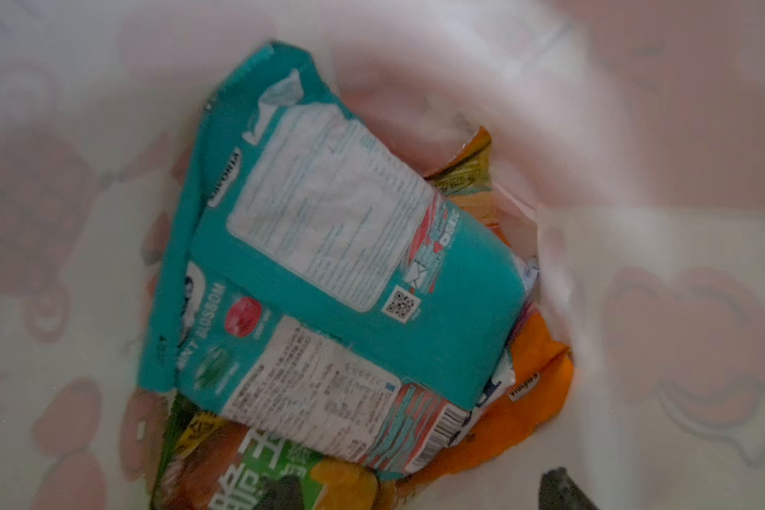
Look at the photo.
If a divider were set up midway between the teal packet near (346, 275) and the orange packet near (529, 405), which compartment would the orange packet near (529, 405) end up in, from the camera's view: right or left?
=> Right.
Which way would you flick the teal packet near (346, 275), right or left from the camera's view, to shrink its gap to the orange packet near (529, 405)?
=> Right.
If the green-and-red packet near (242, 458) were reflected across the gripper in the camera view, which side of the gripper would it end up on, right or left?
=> Right.
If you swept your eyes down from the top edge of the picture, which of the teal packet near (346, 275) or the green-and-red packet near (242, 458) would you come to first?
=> The teal packet.
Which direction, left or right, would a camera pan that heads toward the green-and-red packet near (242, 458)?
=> Left.
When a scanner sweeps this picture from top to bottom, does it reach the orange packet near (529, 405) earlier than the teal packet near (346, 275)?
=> No.
